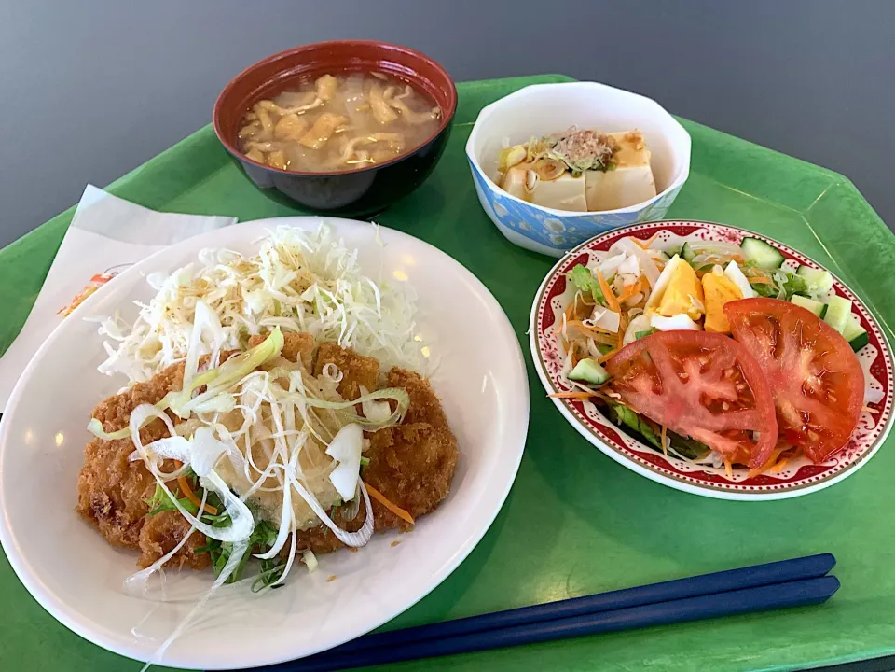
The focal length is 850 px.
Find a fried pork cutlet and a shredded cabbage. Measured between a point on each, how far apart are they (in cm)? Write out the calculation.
Fried pork cutlet: at (388, 470), depth ≈ 34.9 cm
Shredded cabbage: at (264, 305), depth ≈ 39.9 cm
Difference in the image plane ≈ 9.3 cm
Depth difference = 39.9 − 34.9 = 5.0 cm
Distance = √(difference in the image plane² + depth difference²) = √(9.3² + 5.0²) = 10.6 cm
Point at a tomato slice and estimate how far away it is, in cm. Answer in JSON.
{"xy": [699, 391], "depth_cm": 34.5}
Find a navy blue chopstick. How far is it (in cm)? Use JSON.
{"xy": [607, 602], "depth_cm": 32.8}
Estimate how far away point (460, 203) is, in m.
0.488
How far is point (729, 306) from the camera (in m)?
0.361
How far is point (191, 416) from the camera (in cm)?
34.6
